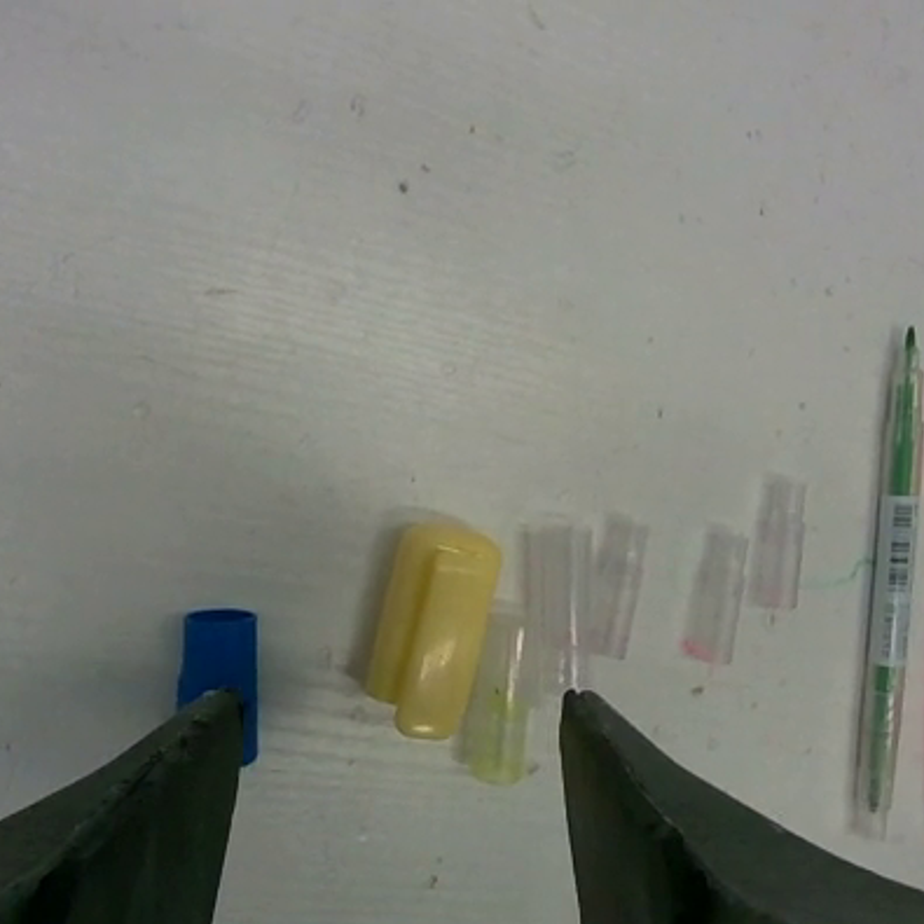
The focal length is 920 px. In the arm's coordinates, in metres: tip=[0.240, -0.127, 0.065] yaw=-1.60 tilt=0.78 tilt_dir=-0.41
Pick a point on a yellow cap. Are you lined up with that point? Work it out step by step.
Yellow cap: at (429, 628)
Going straight down, the gripper lands at: (334, 638)
Error right in the image ≈ 0.017 m
Error up in the image ≈ 0.004 m
Image right, in the arm's axes = (cos(yaw), sin(yaw)) = (cos(-1.60), sin(-1.60)) = (-0.029, -1.000)
Image up, in the arm's axes = (-sin(yaw), cos(yaw)) = (1.000, -0.029)
Move = error right × image right + error up × image up = 0.017 × (-0.029, -1.000) + 0.004 × (1.000, -0.029) = (0.004, -0.017) m
Goal = tip + move = (0.240, -0.127) + (0.004, -0.017) = (0.244, -0.144) m
Length of the move = √(0.004² + (-0.017)²) = 0.017 m
Lined up (within 0.02 m)? 0.017 < 0.02, so yes
